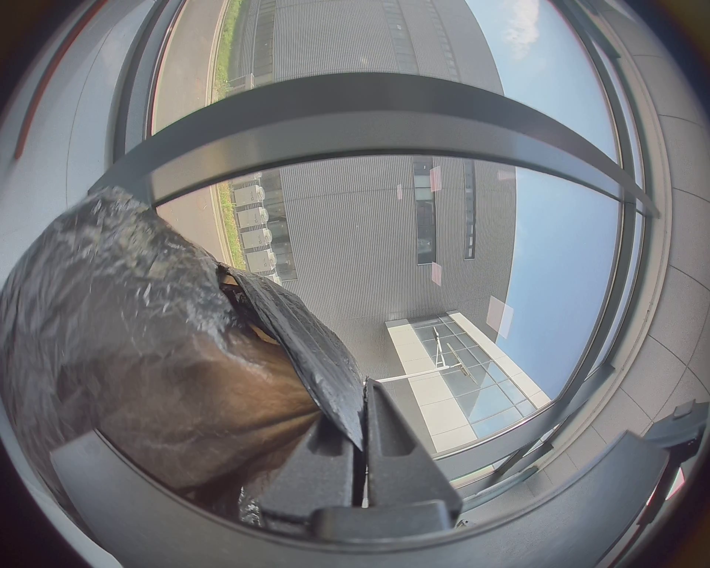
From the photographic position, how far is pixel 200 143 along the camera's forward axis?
173mm

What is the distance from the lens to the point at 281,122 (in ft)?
0.608

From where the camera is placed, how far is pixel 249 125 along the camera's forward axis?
17.5 cm

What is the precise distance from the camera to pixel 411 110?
0.617 ft

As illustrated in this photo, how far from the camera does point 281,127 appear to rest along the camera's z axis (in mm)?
197
